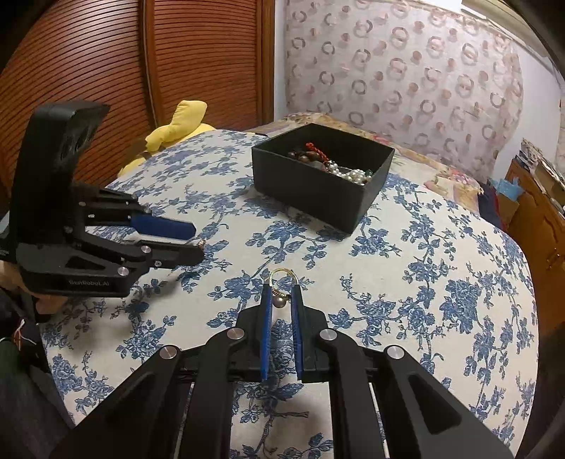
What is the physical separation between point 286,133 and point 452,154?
79.75 inches

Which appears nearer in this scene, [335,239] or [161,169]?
[335,239]

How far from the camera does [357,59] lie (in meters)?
1.358

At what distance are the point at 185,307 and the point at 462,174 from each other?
4.912 feet

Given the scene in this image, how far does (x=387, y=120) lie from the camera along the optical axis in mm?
1602

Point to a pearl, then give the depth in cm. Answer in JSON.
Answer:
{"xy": [281, 279], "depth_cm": 17.4}

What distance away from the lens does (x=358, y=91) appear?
157.0 centimetres

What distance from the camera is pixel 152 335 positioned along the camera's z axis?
135mm

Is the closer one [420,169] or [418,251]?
[418,251]

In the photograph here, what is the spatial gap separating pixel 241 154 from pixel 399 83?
188.8 cm

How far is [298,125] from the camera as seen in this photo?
1.168 m

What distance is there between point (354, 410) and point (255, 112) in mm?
1443

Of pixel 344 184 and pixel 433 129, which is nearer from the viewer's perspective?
pixel 344 184

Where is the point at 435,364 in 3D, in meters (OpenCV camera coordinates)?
(0.118, 0.097, 0.114)

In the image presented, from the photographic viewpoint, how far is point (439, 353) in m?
0.119

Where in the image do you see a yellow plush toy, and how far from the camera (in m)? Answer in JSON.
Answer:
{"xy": [177, 124], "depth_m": 0.552}

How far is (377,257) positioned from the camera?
0.618 ft

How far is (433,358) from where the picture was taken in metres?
0.118

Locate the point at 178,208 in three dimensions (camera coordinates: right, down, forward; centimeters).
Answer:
(-12.3, -3.5, 23.9)
